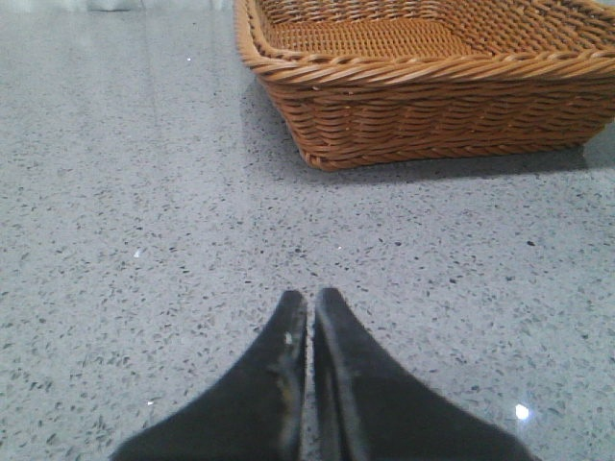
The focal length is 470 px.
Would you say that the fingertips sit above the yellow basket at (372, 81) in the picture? No.
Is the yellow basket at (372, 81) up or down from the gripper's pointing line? In the tool frame, pointing straight at the yellow basket at (372, 81) requires the gripper to move up.
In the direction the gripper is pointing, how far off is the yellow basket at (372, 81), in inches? The yellow basket at (372, 81): 4.5 inches.
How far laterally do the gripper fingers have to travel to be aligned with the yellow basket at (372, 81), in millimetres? 30 millimetres right to line up with the yellow basket at (372, 81).
